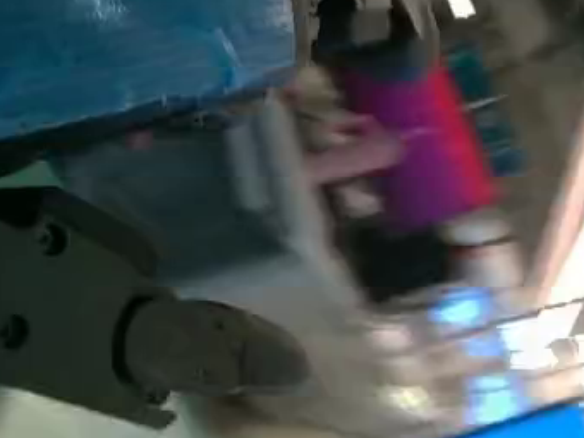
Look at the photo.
Determine whether the surface at (x=346, y=344) is located at a distance greater than 3 feet from the camera.
Options: Yes | No
Yes
Which object has the greater depth, the surface at (x=468, y=182) or the surface at (x=253, y=160)?
Options: the surface at (x=468, y=182) | the surface at (x=253, y=160)
the surface at (x=468, y=182)
Which is the more faraway one, the surface at (x=565, y=285) or the surface at (x=418, y=296)?
Options: the surface at (x=565, y=285) | the surface at (x=418, y=296)
the surface at (x=565, y=285)
